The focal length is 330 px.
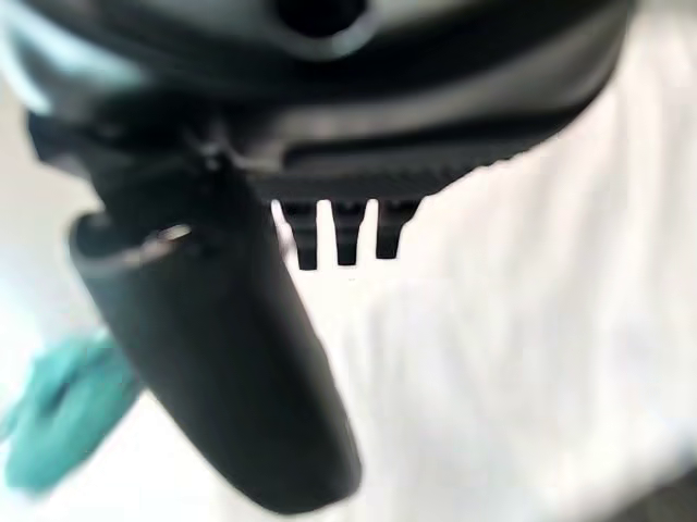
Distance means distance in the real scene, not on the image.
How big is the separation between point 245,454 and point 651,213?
0.290 meters

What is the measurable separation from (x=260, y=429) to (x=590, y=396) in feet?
0.908

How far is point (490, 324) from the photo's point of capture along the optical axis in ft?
0.784

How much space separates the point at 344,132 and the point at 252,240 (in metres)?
0.024

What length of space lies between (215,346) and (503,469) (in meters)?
0.278

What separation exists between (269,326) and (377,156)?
37mm

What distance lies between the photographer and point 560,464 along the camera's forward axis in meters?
0.254

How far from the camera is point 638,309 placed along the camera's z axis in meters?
0.235

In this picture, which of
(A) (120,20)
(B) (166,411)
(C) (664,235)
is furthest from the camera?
(C) (664,235)

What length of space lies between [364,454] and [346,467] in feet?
0.621

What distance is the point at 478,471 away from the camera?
0.251 m

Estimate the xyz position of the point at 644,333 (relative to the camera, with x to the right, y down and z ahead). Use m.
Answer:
(0.214, 0.044, 0.237)

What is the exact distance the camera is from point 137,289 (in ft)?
0.173

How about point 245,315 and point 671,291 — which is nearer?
point 245,315

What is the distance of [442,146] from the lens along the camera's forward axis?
0.197 feet

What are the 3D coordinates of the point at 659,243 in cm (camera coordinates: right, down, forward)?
(21.6, -2.0, 22.7)

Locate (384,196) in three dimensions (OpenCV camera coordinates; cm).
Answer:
(1.0, -1.9, 8.4)

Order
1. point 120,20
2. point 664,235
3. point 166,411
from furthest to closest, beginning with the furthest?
point 664,235
point 166,411
point 120,20

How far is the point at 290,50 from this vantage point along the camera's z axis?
46 mm

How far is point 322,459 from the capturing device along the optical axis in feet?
0.249

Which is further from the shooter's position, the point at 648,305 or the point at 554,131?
the point at 648,305

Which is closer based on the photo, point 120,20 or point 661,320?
point 120,20

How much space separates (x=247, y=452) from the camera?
7.0 centimetres
